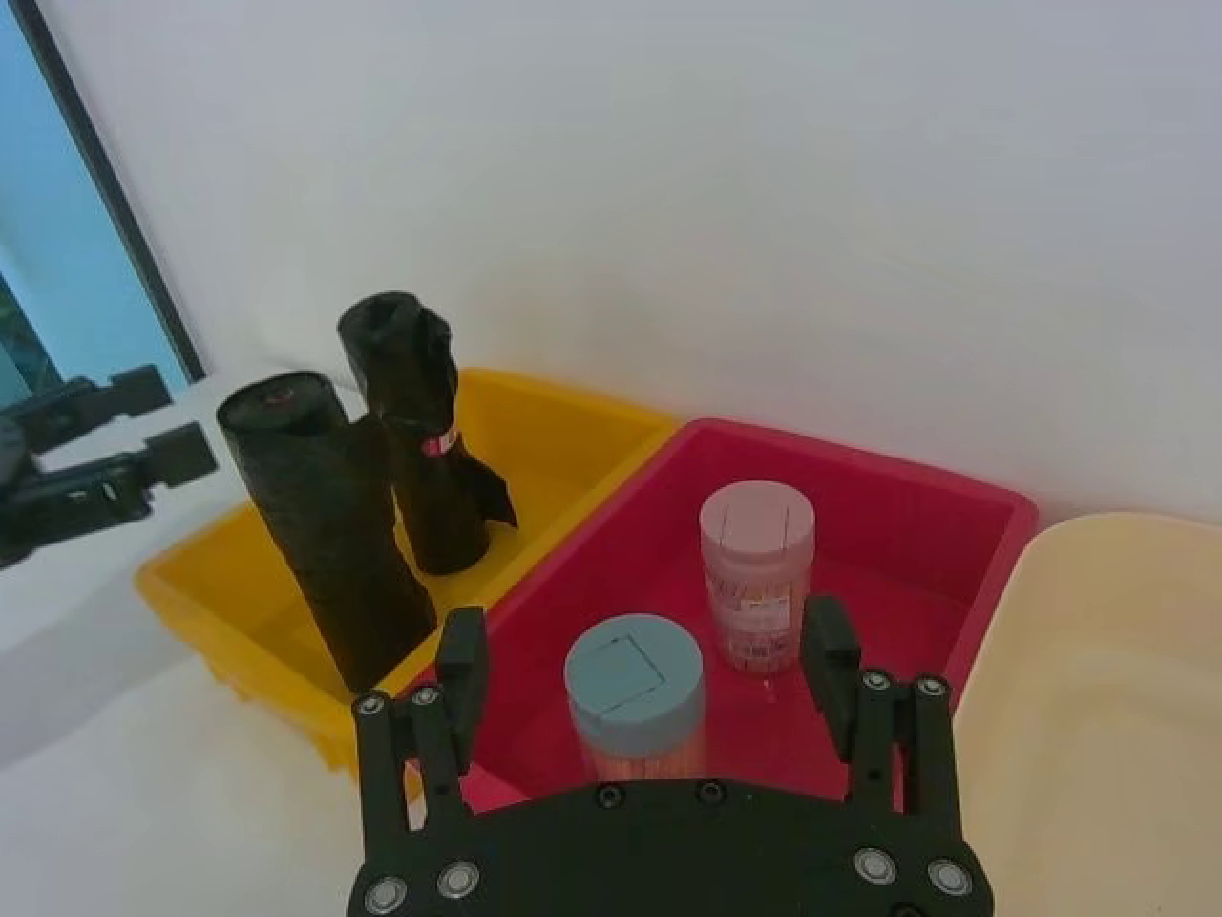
Question: width of the pink-lidded jar located at <758, 562>, in cm?
Answer: around 4.5 centimetres

Question: If I'm looking through this camera, how far away is the blue-lidded jar located at <634, 698>, in cm?
Answer: around 25.2 centimetres

Question: How long is the pink-lidded jar located at <758, 562> at its longest point, in cm?
Answer: around 9.0 centimetres

